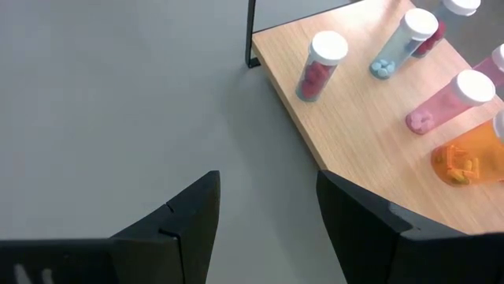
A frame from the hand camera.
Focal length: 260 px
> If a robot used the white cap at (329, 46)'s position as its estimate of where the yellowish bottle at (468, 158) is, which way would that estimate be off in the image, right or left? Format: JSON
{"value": "left"}
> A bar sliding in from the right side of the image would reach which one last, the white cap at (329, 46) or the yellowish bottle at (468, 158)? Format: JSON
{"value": "the white cap"}
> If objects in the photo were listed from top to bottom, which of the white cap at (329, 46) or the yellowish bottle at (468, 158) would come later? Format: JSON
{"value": "the yellowish bottle"}
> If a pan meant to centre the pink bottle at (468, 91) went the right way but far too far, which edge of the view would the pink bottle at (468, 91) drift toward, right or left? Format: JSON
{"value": "left"}
